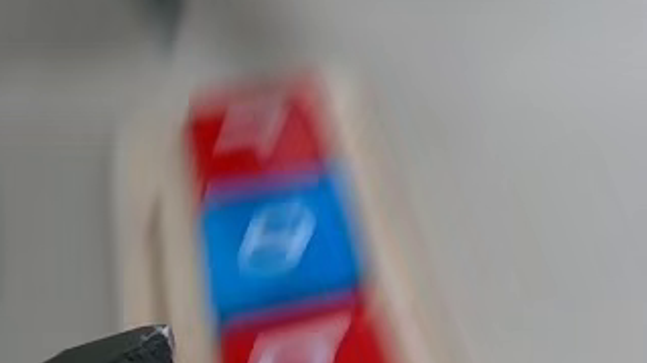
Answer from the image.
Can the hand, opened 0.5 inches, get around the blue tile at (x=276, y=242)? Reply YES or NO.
NO
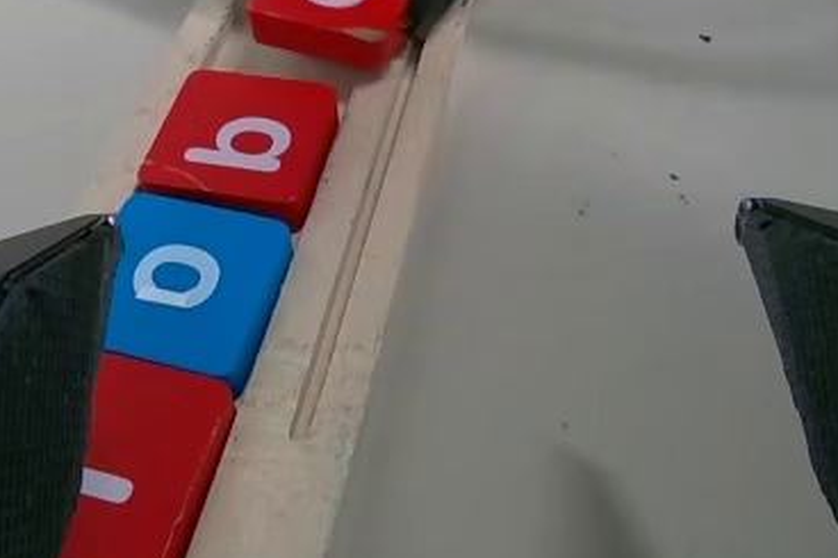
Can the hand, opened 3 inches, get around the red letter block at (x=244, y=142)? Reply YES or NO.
YES
